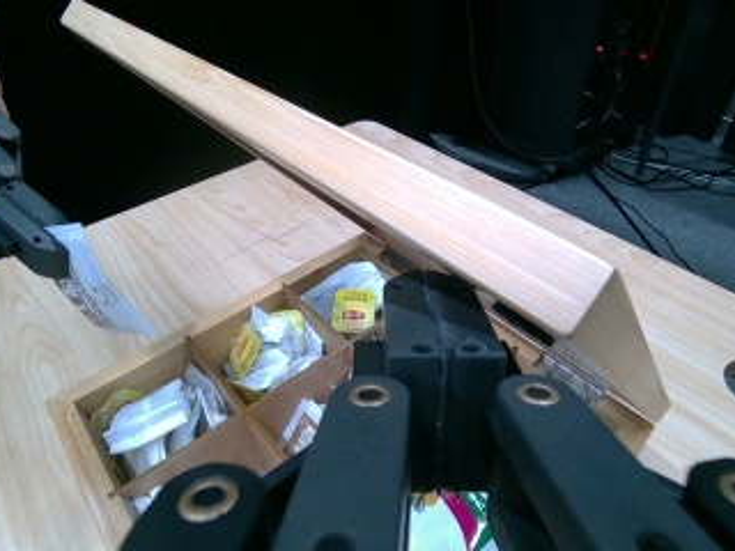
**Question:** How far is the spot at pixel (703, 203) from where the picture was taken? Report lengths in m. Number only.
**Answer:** 1.60

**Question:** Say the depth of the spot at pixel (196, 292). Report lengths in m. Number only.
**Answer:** 0.44

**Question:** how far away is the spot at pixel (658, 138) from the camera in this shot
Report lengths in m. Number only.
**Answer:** 1.94

